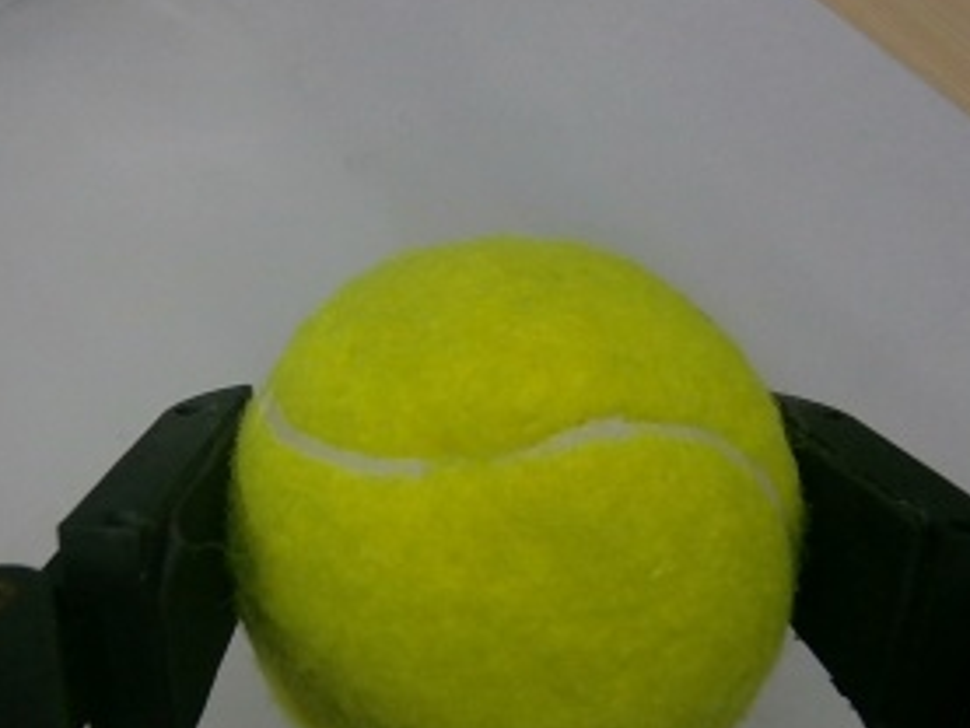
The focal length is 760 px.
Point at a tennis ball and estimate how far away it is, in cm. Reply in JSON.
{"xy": [520, 491], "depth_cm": 6.7}
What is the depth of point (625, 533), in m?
0.067
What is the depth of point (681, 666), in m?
0.069
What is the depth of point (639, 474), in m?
0.068
